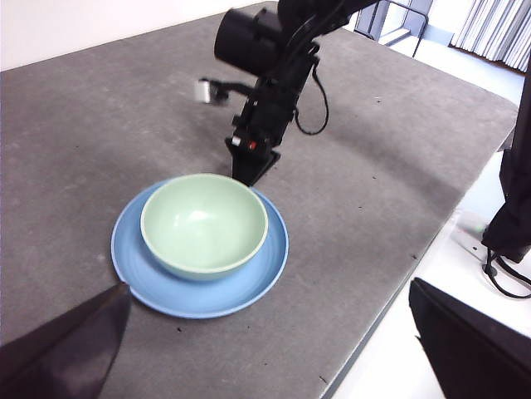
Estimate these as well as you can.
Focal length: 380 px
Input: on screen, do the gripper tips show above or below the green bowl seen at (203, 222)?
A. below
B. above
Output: A
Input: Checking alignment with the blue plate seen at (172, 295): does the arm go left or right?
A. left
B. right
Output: A
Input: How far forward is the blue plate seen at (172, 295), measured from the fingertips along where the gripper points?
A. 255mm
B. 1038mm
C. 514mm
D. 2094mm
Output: A
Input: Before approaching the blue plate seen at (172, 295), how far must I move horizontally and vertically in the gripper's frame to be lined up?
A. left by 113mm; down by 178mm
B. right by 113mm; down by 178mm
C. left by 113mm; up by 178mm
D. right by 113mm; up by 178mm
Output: A
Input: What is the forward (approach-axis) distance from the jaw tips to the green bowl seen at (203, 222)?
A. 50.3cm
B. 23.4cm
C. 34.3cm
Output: C
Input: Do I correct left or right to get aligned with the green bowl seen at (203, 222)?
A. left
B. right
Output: A
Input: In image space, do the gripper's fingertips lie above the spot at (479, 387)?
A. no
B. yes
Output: B
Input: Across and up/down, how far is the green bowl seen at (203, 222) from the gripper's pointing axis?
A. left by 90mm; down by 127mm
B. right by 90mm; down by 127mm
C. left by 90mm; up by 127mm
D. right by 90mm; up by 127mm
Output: A
